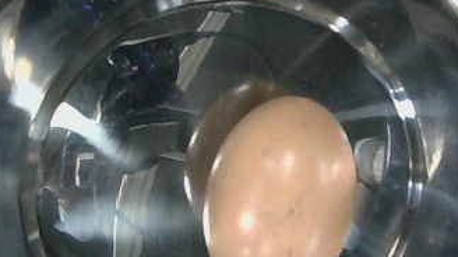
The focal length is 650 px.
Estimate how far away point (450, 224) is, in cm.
22.5
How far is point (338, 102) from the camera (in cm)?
22.1
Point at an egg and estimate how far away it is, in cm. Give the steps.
Position in the image: (282, 187)
Edge pixels: (205, 199), (356, 199)
Span in the image = 356 - 205 = 151 px
Real span ~ 4.6 cm
Depth = focal length * real span / span in the image = 650 * 4.6 / 151 = 19.8 cm
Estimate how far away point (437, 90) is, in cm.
21.9
